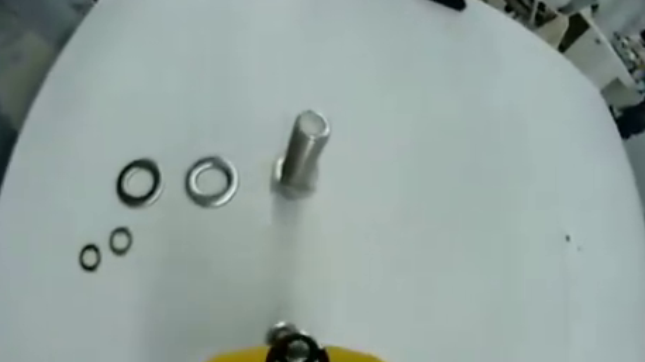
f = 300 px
What gripper opening do I need for the small washer at pixel (216, 162) (inches)?
1.4 inches

